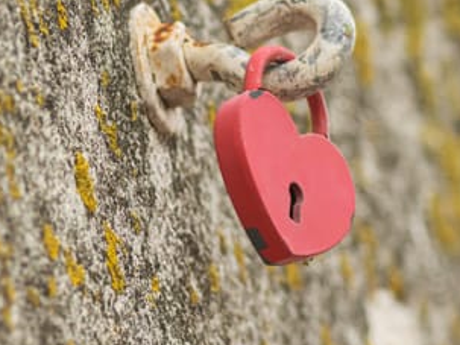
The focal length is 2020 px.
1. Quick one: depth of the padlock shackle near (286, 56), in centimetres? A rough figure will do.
roughly 50 cm
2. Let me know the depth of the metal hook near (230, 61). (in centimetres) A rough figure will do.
roughly 51 cm
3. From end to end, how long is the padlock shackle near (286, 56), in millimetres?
roughly 26 mm
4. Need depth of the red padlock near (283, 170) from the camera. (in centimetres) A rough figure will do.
roughly 48 cm
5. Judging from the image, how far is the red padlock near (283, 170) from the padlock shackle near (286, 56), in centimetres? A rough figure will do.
roughly 4 cm
